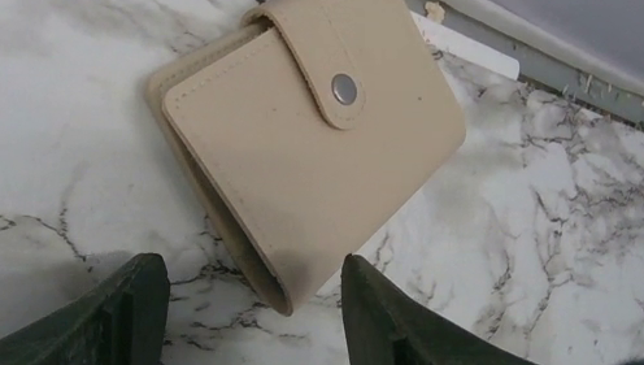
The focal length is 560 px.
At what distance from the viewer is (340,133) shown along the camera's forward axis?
17.8cm

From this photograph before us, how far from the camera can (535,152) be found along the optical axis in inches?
11.19

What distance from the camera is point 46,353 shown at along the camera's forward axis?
77mm

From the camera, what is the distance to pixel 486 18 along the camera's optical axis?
0.277 meters

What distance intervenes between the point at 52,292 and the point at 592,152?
0.954 ft

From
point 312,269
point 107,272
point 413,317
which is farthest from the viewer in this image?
point 312,269

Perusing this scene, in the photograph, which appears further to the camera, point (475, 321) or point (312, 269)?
point (475, 321)

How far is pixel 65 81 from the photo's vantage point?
141 millimetres

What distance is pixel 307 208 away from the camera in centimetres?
16.6

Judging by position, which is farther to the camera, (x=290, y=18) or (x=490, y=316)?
(x=490, y=316)

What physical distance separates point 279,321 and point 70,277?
0.067m

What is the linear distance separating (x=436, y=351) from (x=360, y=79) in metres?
0.115

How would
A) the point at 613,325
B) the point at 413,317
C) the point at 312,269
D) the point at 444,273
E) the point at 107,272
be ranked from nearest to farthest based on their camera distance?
the point at 413,317
the point at 107,272
the point at 312,269
the point at 444,273
the point at 613,325

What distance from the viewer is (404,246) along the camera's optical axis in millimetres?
216

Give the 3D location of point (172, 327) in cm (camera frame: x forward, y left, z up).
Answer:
(15.2, 4.2, -4.0)

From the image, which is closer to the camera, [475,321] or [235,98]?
[235,98]

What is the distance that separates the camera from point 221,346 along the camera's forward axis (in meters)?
0.161

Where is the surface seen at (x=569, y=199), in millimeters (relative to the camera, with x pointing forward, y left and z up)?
(302, -126, -9)

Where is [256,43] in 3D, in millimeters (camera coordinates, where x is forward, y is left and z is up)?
(161, 19, 40)

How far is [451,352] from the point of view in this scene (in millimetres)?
83

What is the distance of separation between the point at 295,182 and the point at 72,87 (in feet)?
0.218

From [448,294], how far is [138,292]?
14.8 centimetres

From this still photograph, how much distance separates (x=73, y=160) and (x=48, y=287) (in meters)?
0.033
